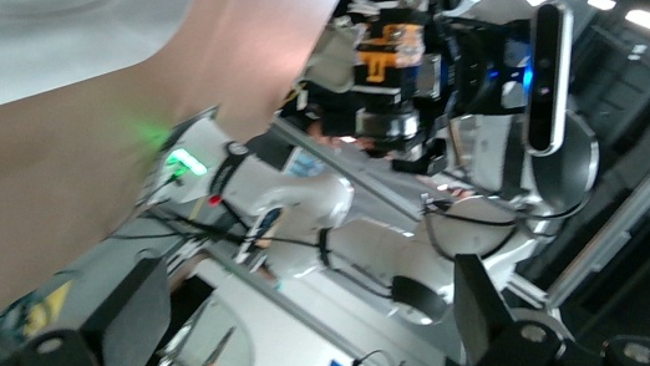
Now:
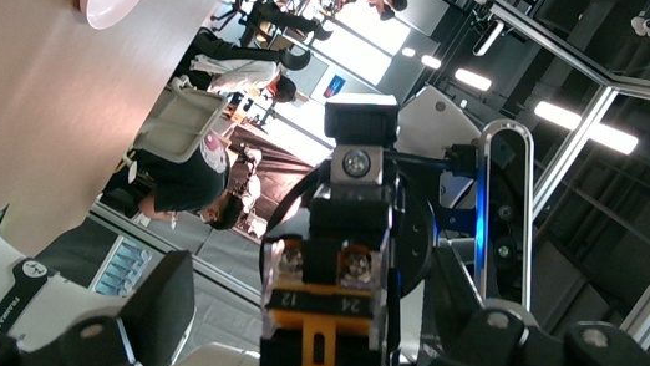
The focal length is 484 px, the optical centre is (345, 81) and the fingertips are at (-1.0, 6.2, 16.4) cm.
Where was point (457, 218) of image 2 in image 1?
[519, 73]
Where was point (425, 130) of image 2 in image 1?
[498, 12]
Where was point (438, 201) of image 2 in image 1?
[503, 60]
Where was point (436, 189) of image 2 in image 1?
[501, 51]
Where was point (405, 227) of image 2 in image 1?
[464, 64]
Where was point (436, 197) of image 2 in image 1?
[500, 56]
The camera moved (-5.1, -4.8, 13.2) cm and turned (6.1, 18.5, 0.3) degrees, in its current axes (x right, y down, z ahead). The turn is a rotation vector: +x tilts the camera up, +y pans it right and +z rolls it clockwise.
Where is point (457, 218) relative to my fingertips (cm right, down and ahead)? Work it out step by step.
Same point in image 1: (519, 73)
Lens distortion: small
Without the rotation = (519, 73) rotated by (-6.1, -18.5, -0.3) degrees = (356, 124)
Parallax in x = 356 − 457 = -101 px
Pixels from centre = 356 − 345 = 11 px
Depth = (focal length × move right − pixels from centre × move ahead) ÷ parallax = (484 × (-5.1) − 11 × 13.2) ÷ (-101) = (-2468.4 − 145.2) ÷ (-101) = -2613.6 ÷ (-101) = 25.9 cm
Right of the camera = (x − centre x) × depth ÷ focal length = (457 − 345) × 25.9 ÷ 484 = 6.0 cm
Down from the camera = (y − centre y) × depth ÷ focal length = (218 − 81) × 25.9 ÷ 484 = 7.3 cm
Offset = (right, down, depth) − fingertips = (6.0, 7.3, 25.9) − (-1.0, 6.2, 16.4) = (7.0, 1.1, 9.5) cm
Is that point where the fingertips would close? no
